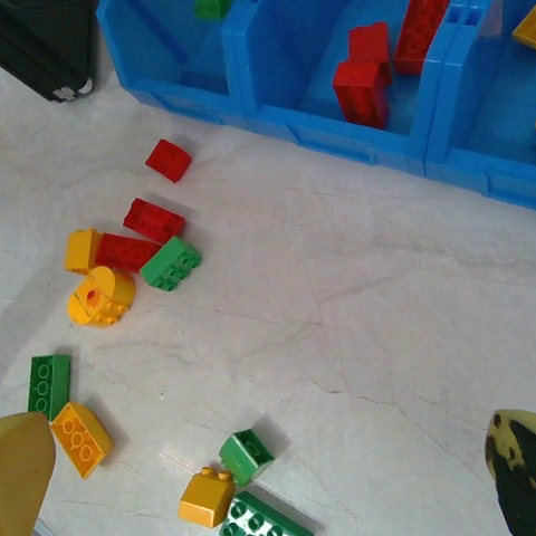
How long does the green brick at (171, 265) measure from end to end?
(A) 0.049 m
(B) 0.035 m
(C) 0.025 m
(D) 0.017 m
Answer:
A
What would you say the width of the green brick at (171, 265) is?
(A) 0.020 m
(B) 0.034 m
Answer:
B
The red rectangular studded plastic brick at (151, 220) — how wide is it in reality?
(A) 0.030 m
(B) 0.015 m
Answer:
A
how far away is the green brick at (171, 265) from the camera in this shot
(A) 0.392 m
(B) 0.101 m
(C) 0.199 m
Answer:
A
Let me know the depth of the red rectangular studded plastic brick at (151, 220).
(A) 0.883 m
(B) 0.424 m
Answer:
B
